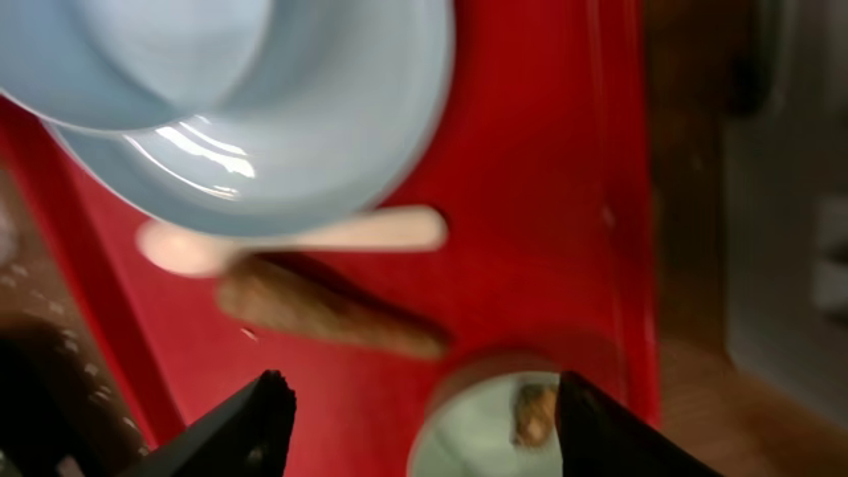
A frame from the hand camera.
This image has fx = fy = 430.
(1) How far forward is the brown sausage-like stick at (269, 297), measured from the fingertips along where the gripper points?
Solution: 10.4 centimetres ahead.
(2) How far apart sideways are the gripper tips and the plate at (272, 164), and in what direction?
Solution: It's 7.6 centimetres to the left.
(3) Where does the brown sausage-like stick at (269, 297) sit laterally compared with the fingertips?
Solution: Just about 7.4 centimetres to the left.
(4) How much do I need to move up or down, in my own frame, to center the gripper on the plate at (272, 164)?
Solution: Estimate: 1.1 centimetres up.
(5) Give the horizontal offset in the image from the fingertips to the white spoon at (395, 229).
Solution: 1.5 centimetres to the left, approximately.
(6) Quick one: depth of the plate at (272, 164)?
Solution: It's 21.5 centimetres away.
(7) How far is the white spoon at (395, 229) from me, looking through this camera?
Solution: Roughly 22.6 centimetres from the viewpoint.
